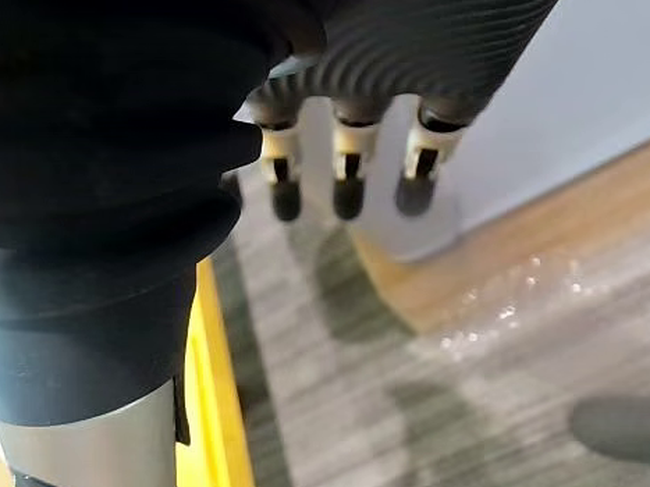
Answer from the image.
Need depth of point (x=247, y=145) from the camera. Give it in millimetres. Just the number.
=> 68
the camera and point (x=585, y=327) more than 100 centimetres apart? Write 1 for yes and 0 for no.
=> 0
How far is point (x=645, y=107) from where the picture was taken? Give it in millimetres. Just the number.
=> 390
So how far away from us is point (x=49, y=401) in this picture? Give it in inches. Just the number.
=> 2.3
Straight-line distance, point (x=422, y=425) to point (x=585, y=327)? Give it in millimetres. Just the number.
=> 236
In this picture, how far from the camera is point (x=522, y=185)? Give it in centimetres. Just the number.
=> 43.9
